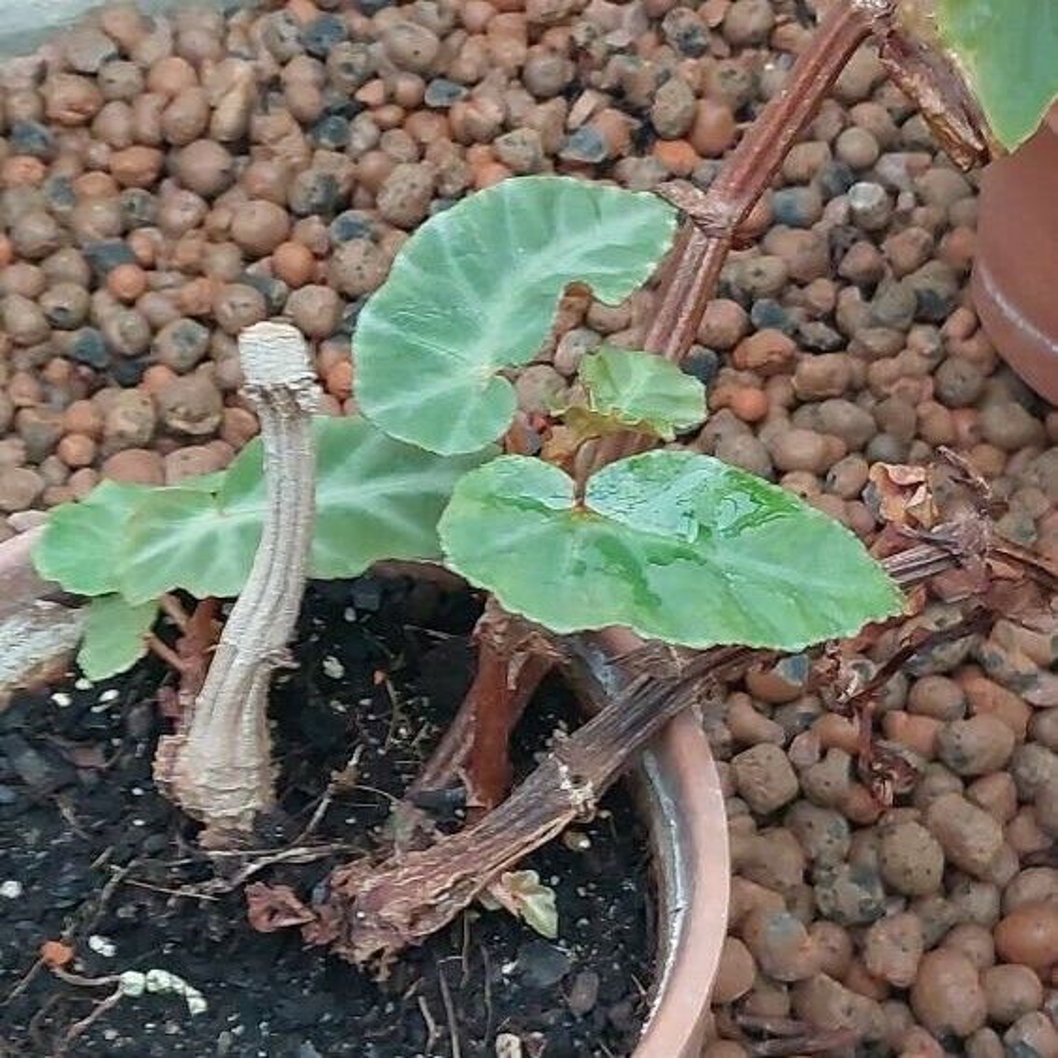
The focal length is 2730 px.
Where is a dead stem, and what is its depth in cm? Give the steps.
Location: (542, 797)
Endpoints: (311, 938), (948, 527)
Apparent size = √((948 - 311)² + (938 - 527)²) = 758 px
Actual size ≈ 14.7 cm
Depth = focal length × actual size / apparent size = 2730 × 14.7 / 758 = 52.9 cm
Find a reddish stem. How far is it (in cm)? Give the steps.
Location: (497, 722)
Endpoints: (476, 818), (515, 654)
Apparent size = √((515 - 476)² + (818 - 654)²) = 169 px
Actual size ≈ 3.3 cm
Depth = focal length × actual size / apparent size = 2730 × 3.3 / 169 = 53.3 cm
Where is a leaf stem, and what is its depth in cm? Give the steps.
Location: (262, 607)
Endpoints: (213, 844), (299, 333)
Apparent size = √((299 - 213)² + (844 - 333)²) = 518 px
Actual size ≈ 9.7 cm
Depth = focal length × actual size / apparent size = 2730 × 9.7 / 518 = 51.1 cm
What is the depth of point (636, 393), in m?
0.518
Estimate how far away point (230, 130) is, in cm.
78.9
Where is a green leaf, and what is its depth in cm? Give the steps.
Location: (662, 553)
Endpoints: (444, 519), (895, 587)
Apparent size = √((895 - 444)² + (587 - 519)²) = 456 px
Actual size ≈ 8.0 cm
Depth = focal length × actual size / apparent size = 2730 × 8.0 / 456 = 47.9 cm
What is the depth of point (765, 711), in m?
0.698
